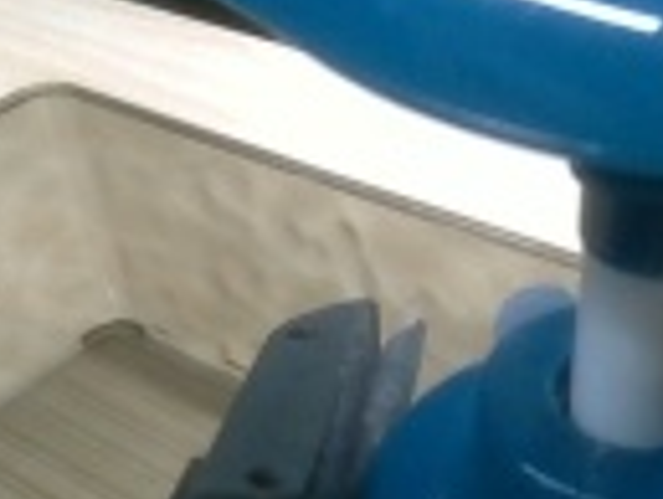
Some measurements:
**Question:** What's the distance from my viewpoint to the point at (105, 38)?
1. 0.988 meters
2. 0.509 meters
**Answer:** 2.

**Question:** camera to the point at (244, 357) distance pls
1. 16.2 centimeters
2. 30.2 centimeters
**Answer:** 2.

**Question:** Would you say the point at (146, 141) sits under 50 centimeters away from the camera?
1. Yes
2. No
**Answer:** 1.

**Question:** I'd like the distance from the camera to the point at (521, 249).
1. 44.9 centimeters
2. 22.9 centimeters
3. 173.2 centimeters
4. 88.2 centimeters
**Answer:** 2.

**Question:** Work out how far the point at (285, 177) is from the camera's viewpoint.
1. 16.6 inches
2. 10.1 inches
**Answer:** 2.

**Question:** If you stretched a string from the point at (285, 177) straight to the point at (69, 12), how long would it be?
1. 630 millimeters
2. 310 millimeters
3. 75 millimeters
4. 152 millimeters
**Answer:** 2.

